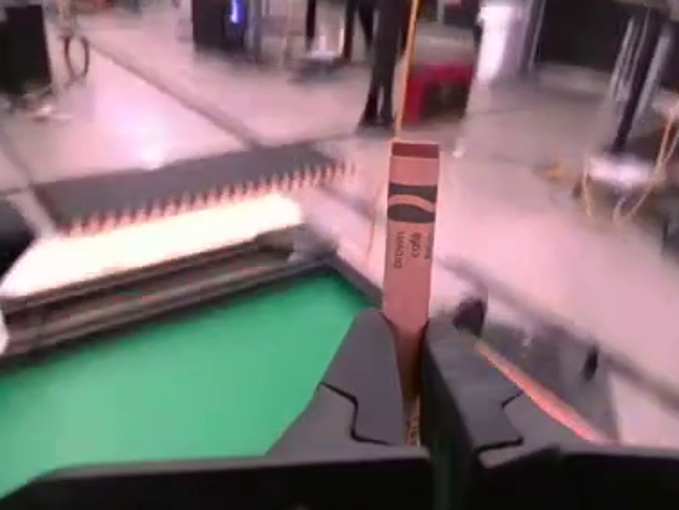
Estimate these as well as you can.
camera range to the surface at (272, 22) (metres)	4.22
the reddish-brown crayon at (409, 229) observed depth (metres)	0.10
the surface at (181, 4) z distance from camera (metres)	5.19
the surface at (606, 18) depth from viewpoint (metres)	4.21
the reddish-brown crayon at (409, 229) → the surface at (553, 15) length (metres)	4.93
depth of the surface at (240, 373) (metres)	0.44
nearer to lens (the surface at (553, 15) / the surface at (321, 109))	surface at (321, 109)
